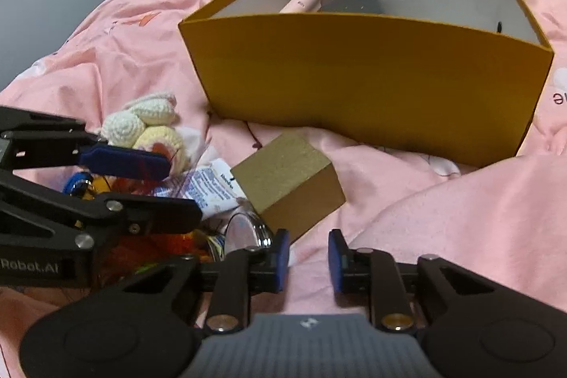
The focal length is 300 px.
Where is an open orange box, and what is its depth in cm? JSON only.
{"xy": [367, 85], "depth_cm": 20.6}
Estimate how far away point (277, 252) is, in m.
0.101
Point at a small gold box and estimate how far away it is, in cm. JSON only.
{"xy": [290, 178], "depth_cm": 19.1}
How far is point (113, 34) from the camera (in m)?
0.322
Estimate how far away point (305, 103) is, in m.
0.245
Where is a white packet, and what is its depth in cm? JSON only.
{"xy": [210, 190], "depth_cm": 23.4}
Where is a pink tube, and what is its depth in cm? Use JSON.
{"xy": [302, 2], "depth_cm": 31.9}
